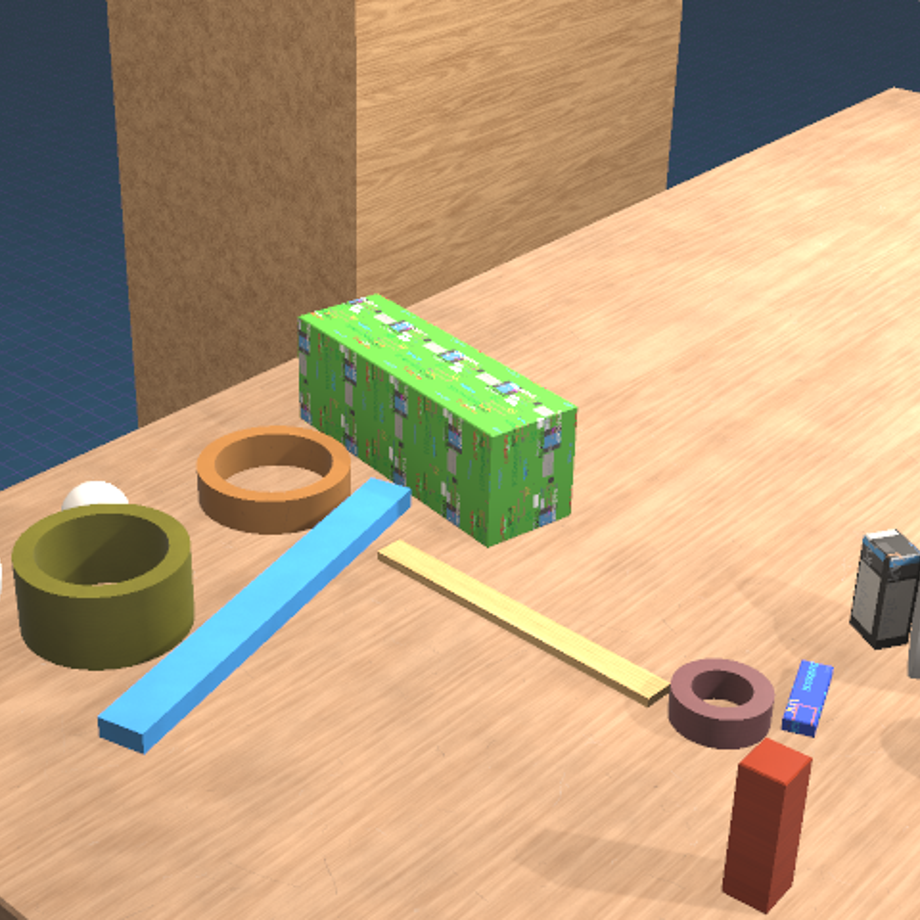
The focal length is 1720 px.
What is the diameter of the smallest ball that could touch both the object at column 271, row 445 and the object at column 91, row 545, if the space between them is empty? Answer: ~68 millimeters
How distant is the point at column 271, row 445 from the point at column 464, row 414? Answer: ~157 millimeters
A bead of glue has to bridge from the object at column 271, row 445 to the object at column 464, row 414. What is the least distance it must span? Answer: ~21 millimeters
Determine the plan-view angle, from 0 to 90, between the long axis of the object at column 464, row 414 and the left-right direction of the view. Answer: ~52 deg
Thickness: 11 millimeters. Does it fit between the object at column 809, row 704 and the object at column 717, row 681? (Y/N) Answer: N
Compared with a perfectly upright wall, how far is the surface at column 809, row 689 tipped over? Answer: ~90 deg
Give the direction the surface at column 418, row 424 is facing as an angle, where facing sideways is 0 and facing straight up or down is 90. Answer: ~0 deg
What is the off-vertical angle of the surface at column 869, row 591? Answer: ~0 deg
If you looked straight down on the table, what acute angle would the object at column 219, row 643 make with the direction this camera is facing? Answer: ~26 deg
